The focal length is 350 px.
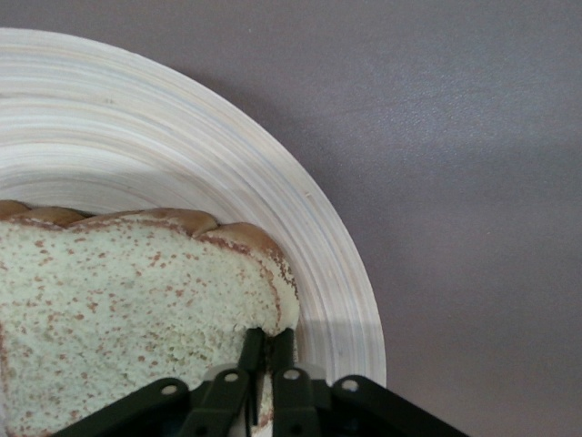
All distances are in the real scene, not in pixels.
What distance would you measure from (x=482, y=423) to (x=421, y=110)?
0.188m

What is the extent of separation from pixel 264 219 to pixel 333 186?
0.051 meters

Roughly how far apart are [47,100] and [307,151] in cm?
11.6

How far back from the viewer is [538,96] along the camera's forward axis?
17.9 centimetres

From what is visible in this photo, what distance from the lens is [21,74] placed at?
0.136 m

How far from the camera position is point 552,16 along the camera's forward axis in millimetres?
173

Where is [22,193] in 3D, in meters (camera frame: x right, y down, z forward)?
(-0.124, -0.012, 0.160)

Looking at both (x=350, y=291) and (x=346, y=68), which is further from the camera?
(x=346, y=68)

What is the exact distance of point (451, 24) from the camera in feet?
0.567

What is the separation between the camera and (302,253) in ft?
0.498

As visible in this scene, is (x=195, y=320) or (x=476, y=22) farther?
(x=476, y=22)

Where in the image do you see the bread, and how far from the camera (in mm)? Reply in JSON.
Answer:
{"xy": [127, 301], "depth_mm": 148}

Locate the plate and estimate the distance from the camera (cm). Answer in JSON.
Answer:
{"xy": [182, 156], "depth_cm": 14.9}

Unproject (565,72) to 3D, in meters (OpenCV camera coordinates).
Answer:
(0.138, -0.075, 0.177)

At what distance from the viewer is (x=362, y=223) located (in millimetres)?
190

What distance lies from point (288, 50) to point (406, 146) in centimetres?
7.7

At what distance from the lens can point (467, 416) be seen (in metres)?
0.209

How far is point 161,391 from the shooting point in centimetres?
10.7

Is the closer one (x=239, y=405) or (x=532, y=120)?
(x=239, y=405)
